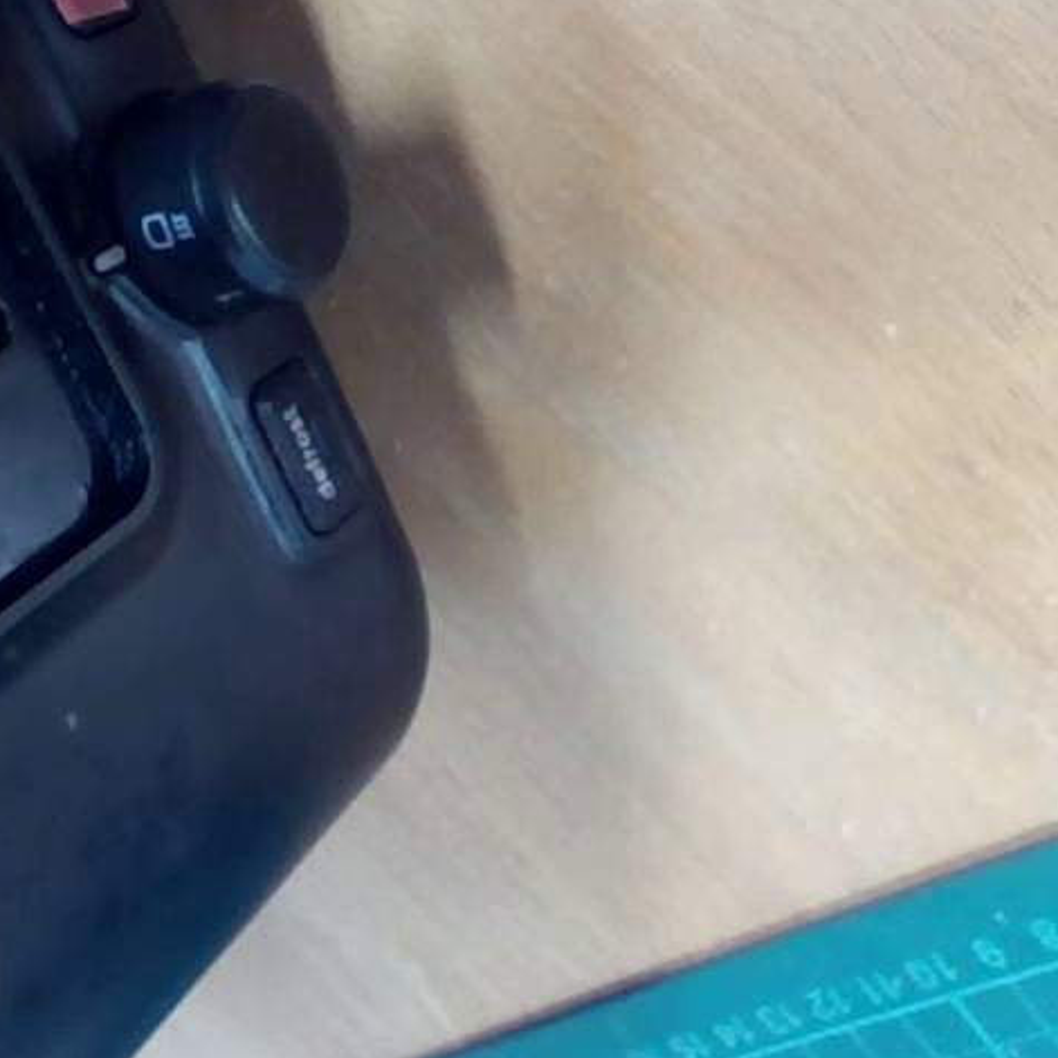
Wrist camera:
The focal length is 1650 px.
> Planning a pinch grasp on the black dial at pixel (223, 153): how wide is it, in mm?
Roughly 38 mm.
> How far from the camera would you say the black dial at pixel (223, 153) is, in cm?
About 25.4 cm.
